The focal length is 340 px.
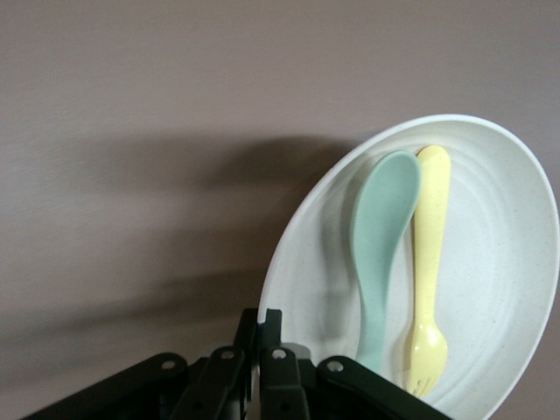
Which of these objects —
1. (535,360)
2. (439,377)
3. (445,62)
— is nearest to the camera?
(439,377)

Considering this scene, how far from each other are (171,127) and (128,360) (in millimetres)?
130

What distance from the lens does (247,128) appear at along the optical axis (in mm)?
195

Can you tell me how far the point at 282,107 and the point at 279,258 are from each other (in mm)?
98

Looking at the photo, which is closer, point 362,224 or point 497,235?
point 362,224

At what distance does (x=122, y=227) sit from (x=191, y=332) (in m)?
0.072

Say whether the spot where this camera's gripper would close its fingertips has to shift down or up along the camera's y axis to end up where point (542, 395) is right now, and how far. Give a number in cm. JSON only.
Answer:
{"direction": "down", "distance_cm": 10.8}

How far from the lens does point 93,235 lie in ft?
0.569

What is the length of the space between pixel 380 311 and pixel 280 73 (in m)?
0.144

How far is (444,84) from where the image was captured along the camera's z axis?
9.35 inches

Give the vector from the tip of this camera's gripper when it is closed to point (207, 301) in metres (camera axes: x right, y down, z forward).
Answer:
(-0.033, -0.011, 0.034)

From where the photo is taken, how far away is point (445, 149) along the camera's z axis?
0.174 m

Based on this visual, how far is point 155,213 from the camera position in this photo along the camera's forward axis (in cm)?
18.3

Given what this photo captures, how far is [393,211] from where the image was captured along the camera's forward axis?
0.166m

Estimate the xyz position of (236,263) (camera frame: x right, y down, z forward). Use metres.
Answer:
(-0.027, 0.030, 0.201)

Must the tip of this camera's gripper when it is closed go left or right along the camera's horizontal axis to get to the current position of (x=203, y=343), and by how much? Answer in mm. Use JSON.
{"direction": "left", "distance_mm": 37}

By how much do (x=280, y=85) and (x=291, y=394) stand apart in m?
0.163

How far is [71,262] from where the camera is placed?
0.562 ft

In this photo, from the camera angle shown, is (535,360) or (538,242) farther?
(535,360)

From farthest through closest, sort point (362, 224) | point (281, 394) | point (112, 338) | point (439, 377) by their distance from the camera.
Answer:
1. point (439, 377)
2. point (112, 338)
3. point (362, 224)
4. point (281, 394)

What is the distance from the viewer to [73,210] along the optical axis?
169 millimetres

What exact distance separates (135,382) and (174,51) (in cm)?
15.6

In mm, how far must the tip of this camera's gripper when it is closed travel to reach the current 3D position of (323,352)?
36

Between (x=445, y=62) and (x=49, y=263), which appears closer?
(x=49, y=263)

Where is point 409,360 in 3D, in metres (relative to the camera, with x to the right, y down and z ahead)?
(0.074, 0.087, 0.198)

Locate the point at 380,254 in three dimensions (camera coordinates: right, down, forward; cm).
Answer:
(4.9, 2.0, 16.9)

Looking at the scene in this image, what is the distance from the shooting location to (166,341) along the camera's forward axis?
0.192 meters
